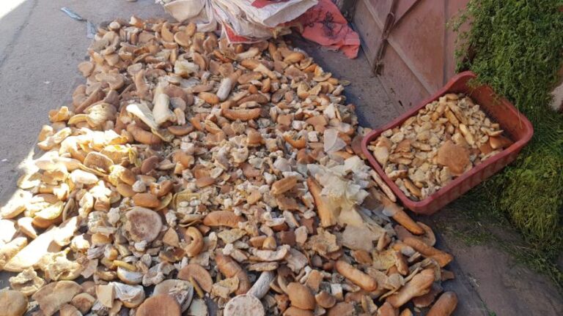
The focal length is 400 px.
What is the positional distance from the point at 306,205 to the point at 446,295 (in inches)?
31.7

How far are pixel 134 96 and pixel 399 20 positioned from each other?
212cm

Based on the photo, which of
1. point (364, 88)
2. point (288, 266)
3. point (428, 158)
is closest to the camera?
point (288, 266)

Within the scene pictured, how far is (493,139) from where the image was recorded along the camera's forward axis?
2213 mm

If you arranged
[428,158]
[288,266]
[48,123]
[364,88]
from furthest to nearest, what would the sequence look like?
[364,88]
[48,123]
[428,158]
[288,266]

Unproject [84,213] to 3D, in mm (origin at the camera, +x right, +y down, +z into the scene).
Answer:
(-1047, 298, 2152)

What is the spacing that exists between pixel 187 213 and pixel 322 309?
862 millimetres

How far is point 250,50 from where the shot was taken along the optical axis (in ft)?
11.6

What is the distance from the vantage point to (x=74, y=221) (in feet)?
7.00

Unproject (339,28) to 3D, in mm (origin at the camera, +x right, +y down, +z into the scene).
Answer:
(552, -1240, 3877)

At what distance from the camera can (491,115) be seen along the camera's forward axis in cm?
235

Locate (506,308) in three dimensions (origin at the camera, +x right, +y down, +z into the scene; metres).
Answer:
(1.08, 0.72, 1.93)

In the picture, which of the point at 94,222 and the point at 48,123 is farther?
the point at 48,123

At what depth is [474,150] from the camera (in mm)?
2271

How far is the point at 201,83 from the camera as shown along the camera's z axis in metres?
3.15

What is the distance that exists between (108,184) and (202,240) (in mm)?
705

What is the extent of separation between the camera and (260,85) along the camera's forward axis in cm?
310

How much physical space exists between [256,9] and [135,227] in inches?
82.9

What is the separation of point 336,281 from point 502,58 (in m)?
1.47

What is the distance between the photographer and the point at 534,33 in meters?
2.02

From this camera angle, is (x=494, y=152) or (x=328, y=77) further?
(x=328, y=77)

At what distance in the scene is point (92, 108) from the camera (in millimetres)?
2707

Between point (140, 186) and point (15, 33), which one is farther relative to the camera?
point (15, 33)
